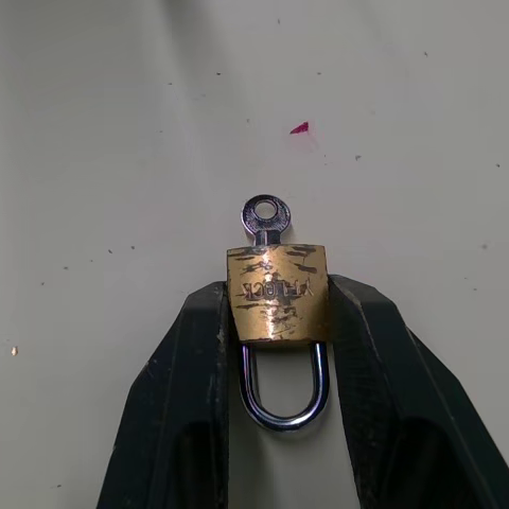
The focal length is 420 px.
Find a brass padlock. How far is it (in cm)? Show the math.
Location: (278, 288)
Endpoints: (275, 197), (281, 430)
Size in pixels = sqrt((281 - 275)**2 + (430 - 197)**2) = 233 px
Physical size ~ 5.8 cm
Depth = focal length * physical size / size in pixels = 420 * 5.8 / 233 = 10.5 cm
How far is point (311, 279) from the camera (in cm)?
9.7
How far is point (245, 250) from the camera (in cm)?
10.1
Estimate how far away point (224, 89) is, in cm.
13.1
